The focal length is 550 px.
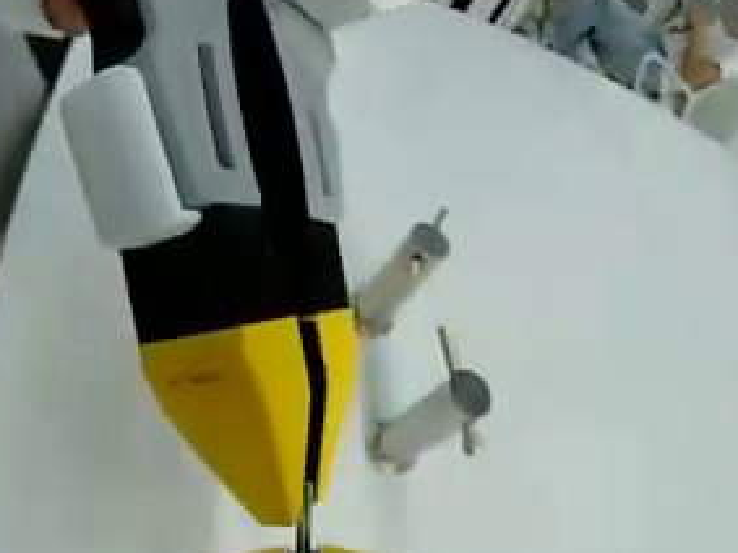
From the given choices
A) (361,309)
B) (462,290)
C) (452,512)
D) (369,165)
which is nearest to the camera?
(452,512)

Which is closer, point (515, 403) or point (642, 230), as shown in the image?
point (515, 403)

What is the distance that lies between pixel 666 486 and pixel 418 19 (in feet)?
1.574

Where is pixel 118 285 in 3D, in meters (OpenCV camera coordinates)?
(-0.111, 0.003, 0.229)

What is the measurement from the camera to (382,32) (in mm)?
477

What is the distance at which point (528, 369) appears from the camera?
0.307 metres

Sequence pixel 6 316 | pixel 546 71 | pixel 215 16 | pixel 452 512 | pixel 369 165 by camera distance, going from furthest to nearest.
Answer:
1. pixel 546 71
2. pixel 369 165
3. pixel 452 512
4. pixel 6 316
5. pixel 215 16

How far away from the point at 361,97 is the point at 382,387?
22.9 cm

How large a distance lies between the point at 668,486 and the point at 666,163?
45.8 cm

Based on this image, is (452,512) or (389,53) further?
(389,53)

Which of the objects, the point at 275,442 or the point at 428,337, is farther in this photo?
the point at 428,337

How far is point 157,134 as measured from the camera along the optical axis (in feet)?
0.282

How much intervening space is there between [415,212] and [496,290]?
0.227 ft

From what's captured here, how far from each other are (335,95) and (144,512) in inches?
11.97

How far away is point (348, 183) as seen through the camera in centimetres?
33.1

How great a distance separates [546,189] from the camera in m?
0.432

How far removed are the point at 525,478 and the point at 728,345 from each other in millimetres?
325

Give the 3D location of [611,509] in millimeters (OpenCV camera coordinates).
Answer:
(144, 130, 277)

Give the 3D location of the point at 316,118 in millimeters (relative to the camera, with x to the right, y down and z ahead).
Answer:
(-13, -42, 143)

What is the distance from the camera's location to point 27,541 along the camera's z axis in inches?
6.04

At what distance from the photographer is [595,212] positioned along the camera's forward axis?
44.9 centimetres

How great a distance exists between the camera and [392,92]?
41.6 centimetres

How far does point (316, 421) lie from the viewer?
4.67 inches
